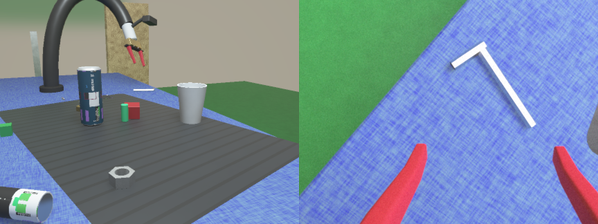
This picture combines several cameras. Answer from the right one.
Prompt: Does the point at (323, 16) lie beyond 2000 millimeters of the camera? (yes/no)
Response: no

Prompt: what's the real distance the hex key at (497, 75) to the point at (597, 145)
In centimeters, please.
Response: approximately 11.6 centimeters

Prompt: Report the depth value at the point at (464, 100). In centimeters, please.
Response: approximately 25.5 centimeters

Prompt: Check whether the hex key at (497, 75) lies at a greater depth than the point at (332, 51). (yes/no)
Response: no

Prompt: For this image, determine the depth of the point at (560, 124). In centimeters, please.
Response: approximately 26.6 centimeters

